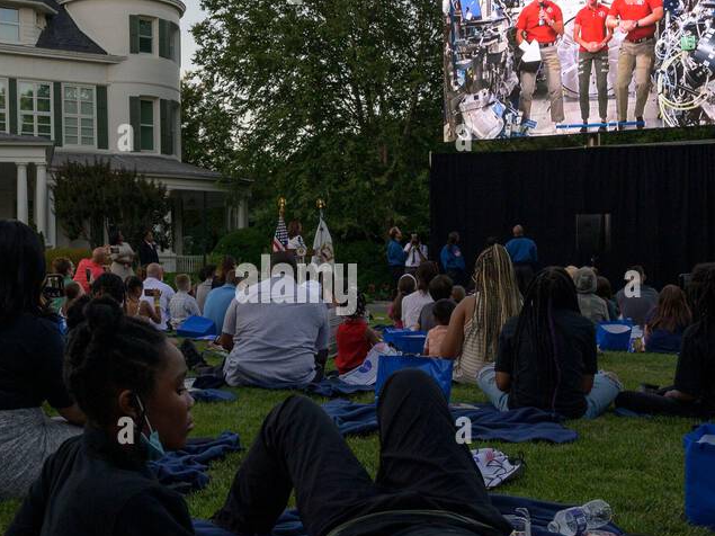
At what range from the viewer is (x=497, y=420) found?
27.1ft

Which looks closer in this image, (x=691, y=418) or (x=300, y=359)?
(x=691, y=418)

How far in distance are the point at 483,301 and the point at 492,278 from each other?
305mm

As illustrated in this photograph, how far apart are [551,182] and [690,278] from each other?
622 inches

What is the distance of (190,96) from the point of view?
158 feet

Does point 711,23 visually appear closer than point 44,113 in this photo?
Yes

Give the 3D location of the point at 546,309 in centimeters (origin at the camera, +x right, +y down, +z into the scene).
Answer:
(142, 31, 853)

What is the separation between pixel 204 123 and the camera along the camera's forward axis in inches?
1429

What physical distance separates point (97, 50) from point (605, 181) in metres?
17.7

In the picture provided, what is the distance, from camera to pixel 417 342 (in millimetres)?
11235

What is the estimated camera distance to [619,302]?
59.0 ft

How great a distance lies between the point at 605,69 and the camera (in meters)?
21.2

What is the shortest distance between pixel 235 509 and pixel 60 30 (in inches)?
1260

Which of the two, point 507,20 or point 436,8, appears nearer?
point 507,20

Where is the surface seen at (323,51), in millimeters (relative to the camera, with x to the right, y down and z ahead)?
(-1044, -6538, 34464)

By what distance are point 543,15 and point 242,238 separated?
40.4ft

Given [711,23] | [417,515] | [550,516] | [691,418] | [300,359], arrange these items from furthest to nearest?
[711,23] → [300,359] → [691,418] → [550,516] → [417,515]

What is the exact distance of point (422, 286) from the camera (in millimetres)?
14101

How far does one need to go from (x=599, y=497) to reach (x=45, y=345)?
3122 millimetres

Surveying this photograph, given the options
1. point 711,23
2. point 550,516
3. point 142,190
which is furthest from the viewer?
point 142,190

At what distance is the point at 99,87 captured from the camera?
34.6 meters

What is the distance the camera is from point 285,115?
112 feet

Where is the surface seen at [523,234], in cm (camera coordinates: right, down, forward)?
(329, -65, 2275)
